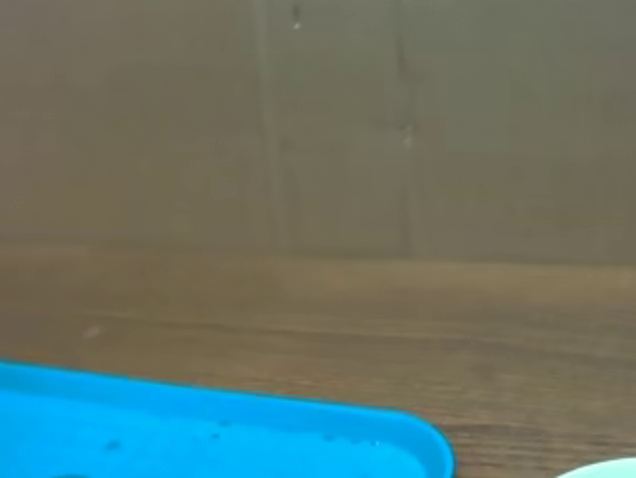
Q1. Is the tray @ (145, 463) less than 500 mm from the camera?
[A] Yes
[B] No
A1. A

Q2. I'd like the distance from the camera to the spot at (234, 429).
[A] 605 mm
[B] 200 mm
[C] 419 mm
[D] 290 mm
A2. C

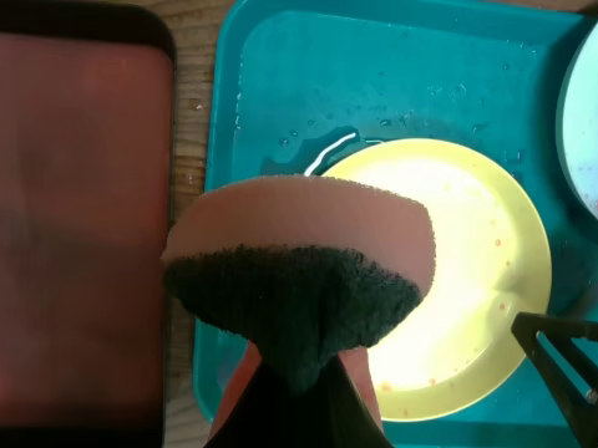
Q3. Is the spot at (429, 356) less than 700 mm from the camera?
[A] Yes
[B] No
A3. A

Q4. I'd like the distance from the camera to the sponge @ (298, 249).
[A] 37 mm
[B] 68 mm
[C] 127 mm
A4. B

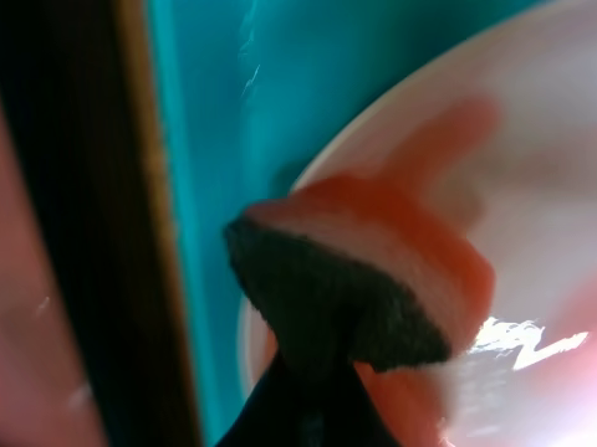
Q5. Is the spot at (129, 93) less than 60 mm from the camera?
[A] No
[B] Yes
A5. A

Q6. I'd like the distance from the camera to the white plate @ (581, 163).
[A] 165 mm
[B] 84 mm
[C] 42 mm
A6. B

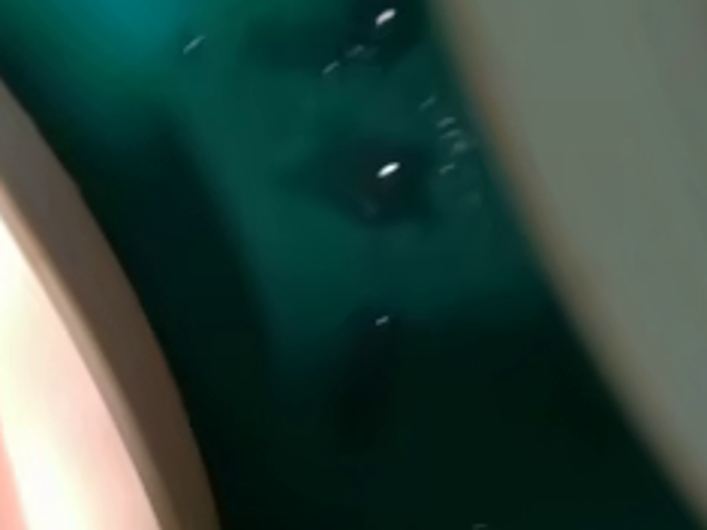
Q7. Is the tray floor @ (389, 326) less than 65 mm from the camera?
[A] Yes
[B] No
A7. B

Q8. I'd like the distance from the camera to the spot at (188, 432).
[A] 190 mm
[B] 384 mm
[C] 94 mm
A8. C

